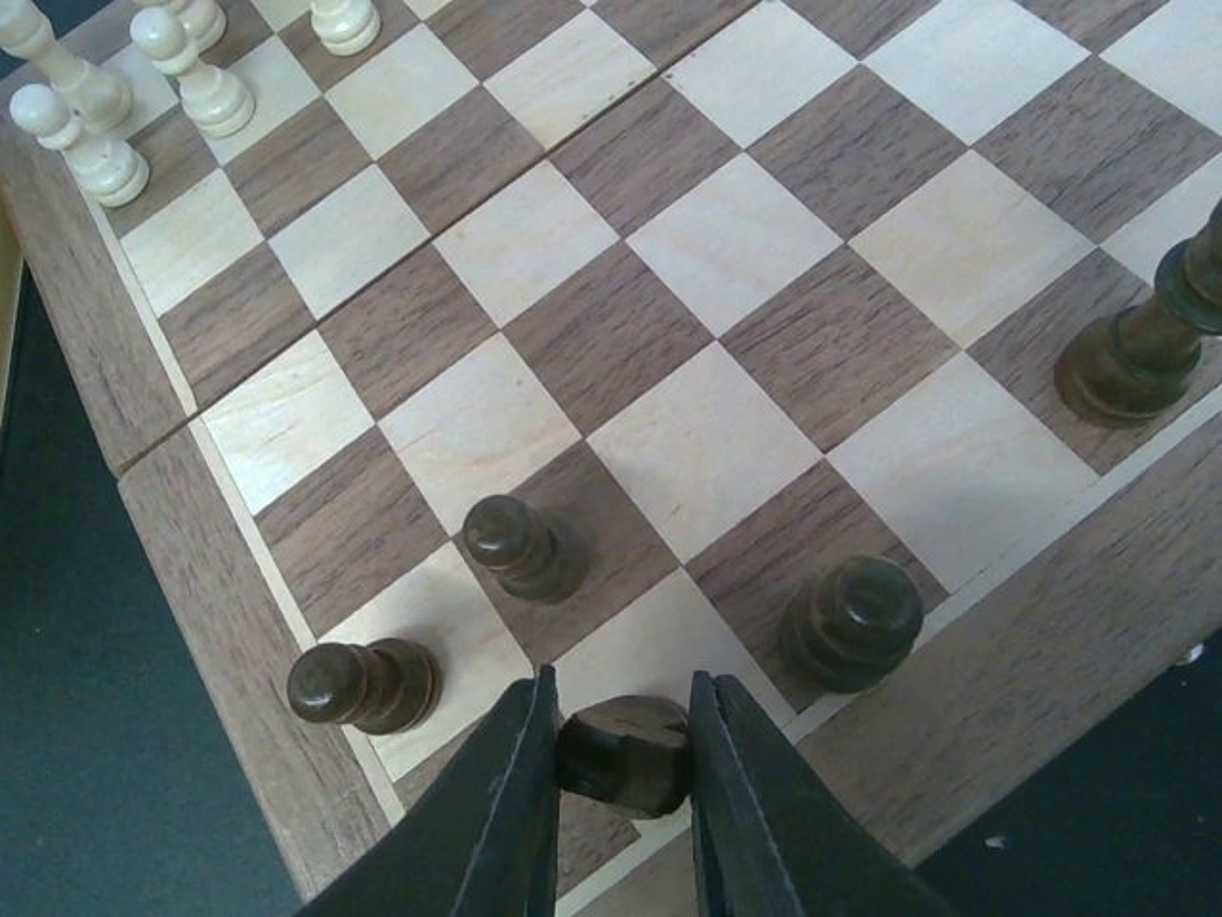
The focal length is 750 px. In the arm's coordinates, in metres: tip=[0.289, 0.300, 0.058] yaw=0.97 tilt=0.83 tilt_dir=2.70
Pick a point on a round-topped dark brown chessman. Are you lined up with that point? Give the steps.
Round-topped dark brown chessman: pixel (531, 553)
Where the gripper would land if lowered vertically: (624, 720)
Offset right in the picture ≈ -0.014 m
Offset up in the picture ≈ 0.023 m
Picture right, in the arm's axes = (cos(yaw), sin(yaw)) = (cos(0.97), sin(0.97)) = (0.565, 0.825)
Picture up, in the arm's axes = (-sin(yaw), cos(yaw)) = (-0.825, 0.565)
Move = offset right · picture right + offset up · picture up = -0.014 · (0.565, 0.825) + 0.023 · (-0.825, 0.565) = (-0.027, 0.001) m
Target = tip + move = (0.289, 0.300) + (-0.027, 0.001) = (0.262, 0.301) m
Distance to move = √((-0.027)² + 0.001²) = 0.027 m
Lined up (within 0.02 m)? 0.027 ≥ 0.02, so no
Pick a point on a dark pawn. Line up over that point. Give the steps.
Dark pawn: pixel (379, 686)
Where the gripper would land if lowered vertically: (624, 720)
Offset right in the picture ≈ -0.039 m
Offset up in the picture ≈ 0.005 m
Picture right, in the arm's axes = (cos(yaw), sin(yaw)) = (cos(0.97), sin(0.97)) = (0.565, 0.825)
Picture up, in the arm's axes = (-sin(yaw), cos(yaw)) = (-0.825, 0.565)
Move = offset right · picture right + offset up · picture up = -0.039 · (0.565, 0.825) + 0.005 · (-0.825, 0.565) = (-0.026, -0.029) m
Target = tip + move = (0.289, 0.300) + (-0.026, -0.029) = (0.263, 0.271) m
Distance to move = √((-0.026)² + (-0.029)²) = 0.039 m
Lined up before moving (within 0.02 m)? 0.039 ≥ 0.02, so no
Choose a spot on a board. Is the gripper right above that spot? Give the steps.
Board: pixel (722, 281)
Where the gripper would land if lowered vertically: (624, 720)
Offset right in the picture ≈ 0.016 m
Offset up in the picture ≈ 0.080 m
Picture right, in the arm's axes = (cos(yaw), sin(yaw)) = (cos(0.97), sin(0.97)) = (0.565, 0.825)
Picture up, in the arm's axes = (-sin(yaw), cos(yaw)) = (-0.825, 0.565)
Move = offset right · picture right + offset up · picture up = 0.016 · (0.565, 0.825) + 0.080 · (-0.825, 0.565) = (-0.057, 0.058) m
Target = tip + move = (0.289, 0.300) + (-0.057, 0.058) = (0.232, 0.358) m
Distance to move = √((-0.057)² + 0.058²) = 0.081 m
Lined up (within 0.02 m)? 0.081 ≥ 0.02, so no
